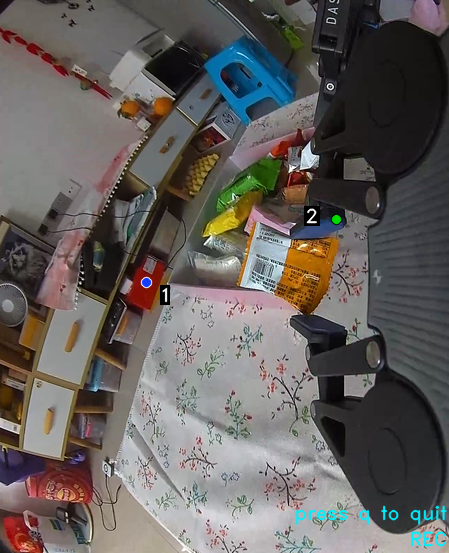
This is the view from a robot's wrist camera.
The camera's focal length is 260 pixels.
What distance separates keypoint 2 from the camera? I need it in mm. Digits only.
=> 99
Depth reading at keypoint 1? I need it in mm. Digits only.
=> 1097
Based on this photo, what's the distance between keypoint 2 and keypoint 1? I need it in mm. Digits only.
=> 1070
